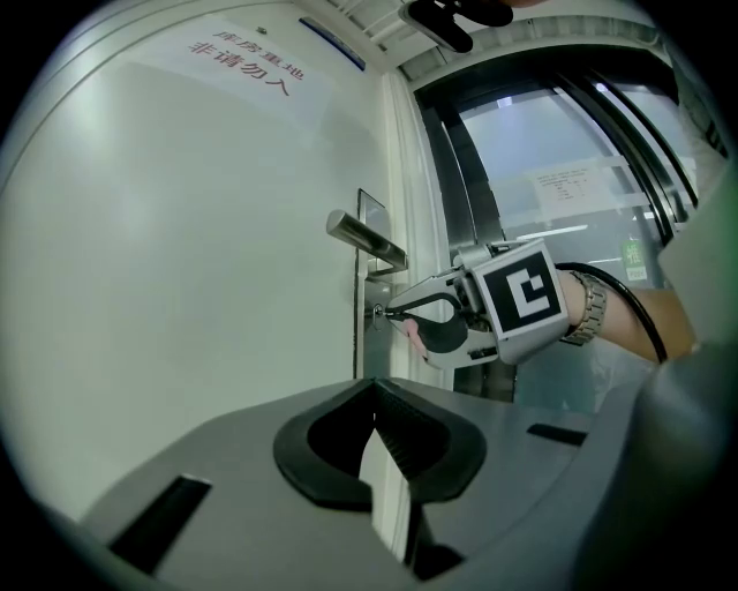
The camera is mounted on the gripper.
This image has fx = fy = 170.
- Estimate the distance that separates the key located at (390, 313) and the white door located at (208, 267). (Unit: millimeters)
- 195 millimetres
- Please compute the straight-line distance between the surface at (439, 156) and the surface at (283, 229). (Unit: millimeters)
- 802 millimetres
- Which sits closer to the camera, the surface at (260, 366) or the white door located at (208, 267), in this frame?
- The white door located at (208, 267)
